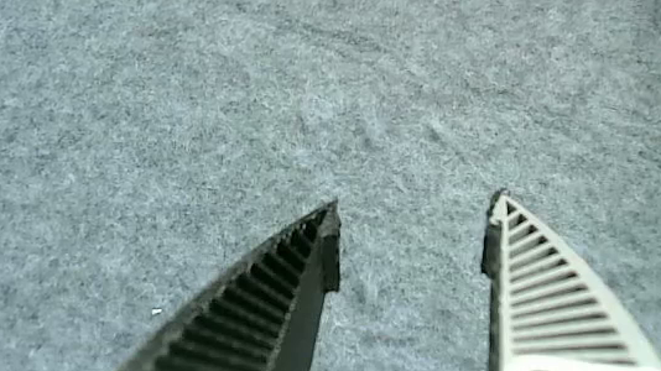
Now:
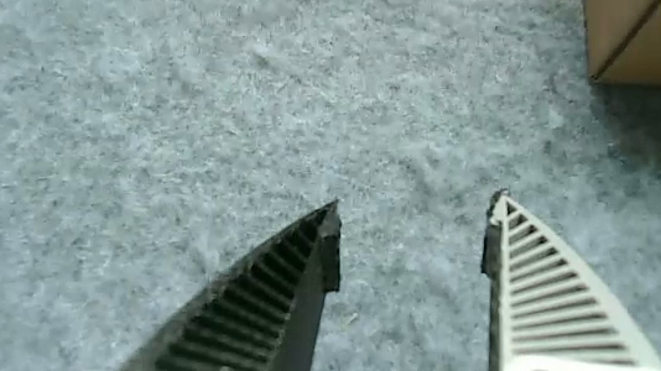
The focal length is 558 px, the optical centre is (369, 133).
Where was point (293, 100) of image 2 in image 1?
[454, 174]
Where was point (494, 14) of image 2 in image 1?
[640, 140]
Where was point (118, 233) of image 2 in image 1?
hidden
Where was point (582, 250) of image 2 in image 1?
out of view
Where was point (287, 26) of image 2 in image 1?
[458, 110]
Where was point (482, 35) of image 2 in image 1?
[627, 156]
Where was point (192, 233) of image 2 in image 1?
[352, 265]
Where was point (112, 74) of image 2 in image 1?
[307, 117]
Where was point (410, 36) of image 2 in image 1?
[563, 142]
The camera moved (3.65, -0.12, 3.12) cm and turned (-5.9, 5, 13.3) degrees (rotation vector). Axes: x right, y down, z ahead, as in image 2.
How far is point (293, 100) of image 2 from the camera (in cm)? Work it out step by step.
Same point in image 1: (454, 174)
Lens distortion: small
With the camera's turn undone = (454, 174) rotated by (5.9, -5, -13.3) degrees = (405, 102)
Parallax in x = 405 − 293 = 112 px
Pixels from centre = 405 − 369 = 36 px
Depth = (focal length × move right − pixels from centre × move ahead) ÷ parallax = (558 × 3.65 − 36 × 3.12) ÷ 112 = (2036.7 − 112.32) ÷ 112 = 1924.38 ÷ 112 = 17.2 cm
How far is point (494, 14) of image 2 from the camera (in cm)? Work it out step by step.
Same point in image 1: (640, 140)
Lens distortion: small
With the camera's turn undone = (640, 140) rotated by (5.9, -5, -13.3) degrees = (573, 28)
Parallax in x = 573 − 494 = 79 px
Pixels from centre = 573 − 369 = 204 px
Depth = (focal length × move right − pixels from centre × move ahead) ÷ parallax = (558 × 3.65 − 204 × 3.12) ÷ 79 = (2036.7 − 636.48) ÷ 79 = 1400.22 ÷ 79 = 17.7 cm
